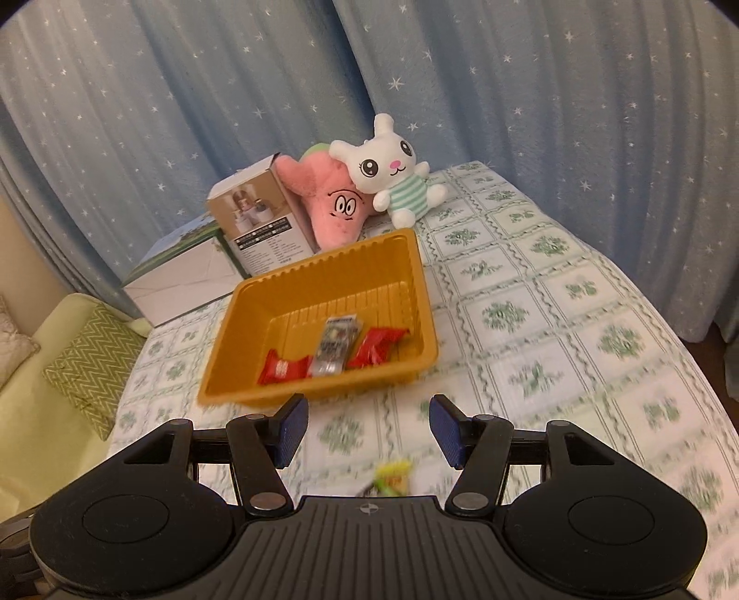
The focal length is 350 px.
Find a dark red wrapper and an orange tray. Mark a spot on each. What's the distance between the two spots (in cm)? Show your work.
Dark red wrapper: at (373, 351), depth ~ 35.4 cm
Orange tray: at (373, 280), depth ~ 45.8 cm
Offset in the image plane ~ 8.4 cm
Depth offset = 45.8 - 35.4 = 10.4 cm
Straight-line distance = sqrt(offset in the image plane**2 + depth offset**2) = sqrt(8.4**2 + 10.4**2) = 13.4 cm
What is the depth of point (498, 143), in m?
0.68
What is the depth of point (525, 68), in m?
0.53
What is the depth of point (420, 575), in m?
0.04
